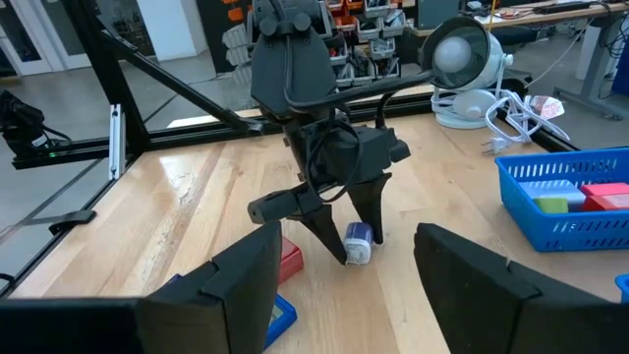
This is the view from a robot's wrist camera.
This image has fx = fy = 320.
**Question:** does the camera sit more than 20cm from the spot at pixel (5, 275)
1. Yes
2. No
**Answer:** 1

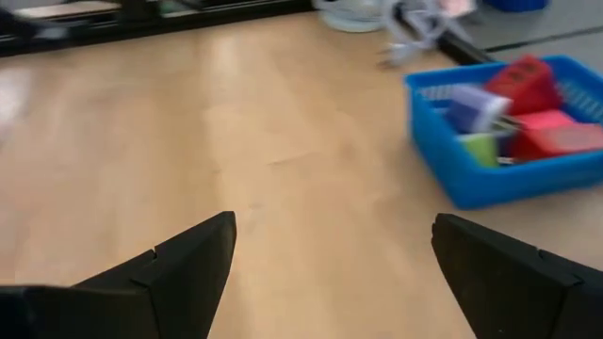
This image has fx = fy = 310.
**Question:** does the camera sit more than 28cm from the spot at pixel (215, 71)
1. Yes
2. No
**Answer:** 1

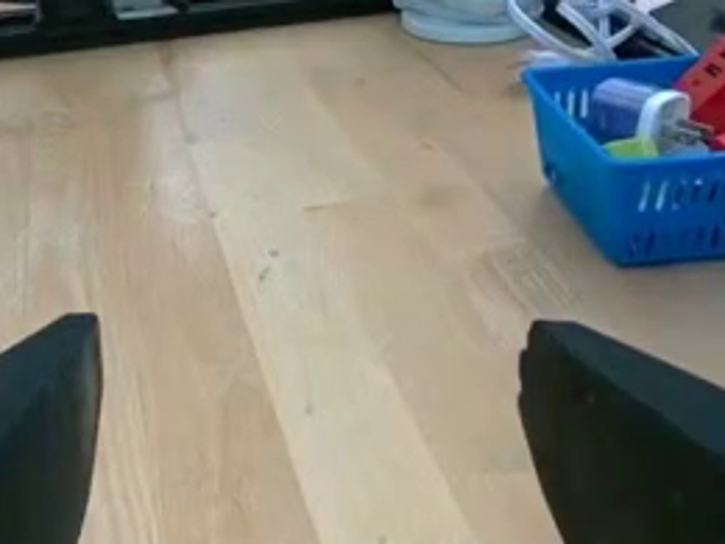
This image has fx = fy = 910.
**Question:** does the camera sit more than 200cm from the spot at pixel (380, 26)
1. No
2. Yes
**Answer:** 1

